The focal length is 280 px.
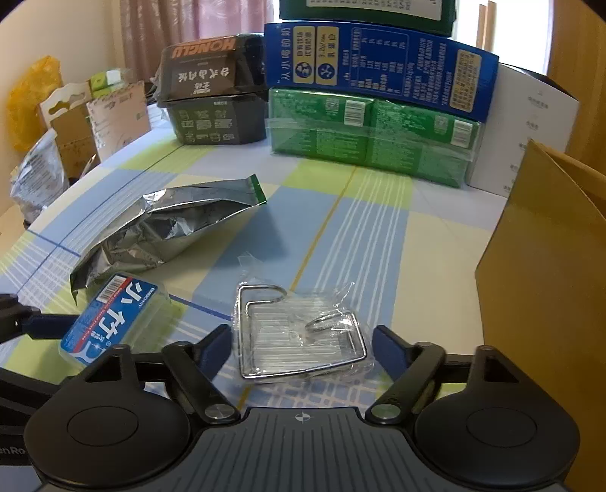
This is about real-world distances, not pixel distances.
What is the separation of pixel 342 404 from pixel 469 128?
31.3cm

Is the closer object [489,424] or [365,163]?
[489,424]

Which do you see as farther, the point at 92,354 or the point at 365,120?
the point at 365,120

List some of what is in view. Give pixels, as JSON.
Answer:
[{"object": "bagged wire hook", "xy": [299, 333]}]

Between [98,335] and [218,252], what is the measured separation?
0.123 metres

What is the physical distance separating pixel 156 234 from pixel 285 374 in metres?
0.138

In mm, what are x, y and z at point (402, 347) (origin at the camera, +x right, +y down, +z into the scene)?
(39, 33, 100)

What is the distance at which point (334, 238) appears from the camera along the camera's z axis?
0.248 m

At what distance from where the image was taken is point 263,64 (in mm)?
319

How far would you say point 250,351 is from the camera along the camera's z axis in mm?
146

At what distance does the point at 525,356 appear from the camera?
0.358ft

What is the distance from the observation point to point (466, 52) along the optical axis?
0.668 ft

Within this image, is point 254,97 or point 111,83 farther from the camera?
point 111,83

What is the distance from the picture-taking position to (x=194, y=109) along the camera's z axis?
35.1cm

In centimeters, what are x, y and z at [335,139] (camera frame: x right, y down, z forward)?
(4.2, -15.1, 32.7)

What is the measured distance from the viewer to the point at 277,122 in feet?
1.096

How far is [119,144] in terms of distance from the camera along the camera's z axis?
3.014 ft

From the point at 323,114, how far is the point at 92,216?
12.29 inches
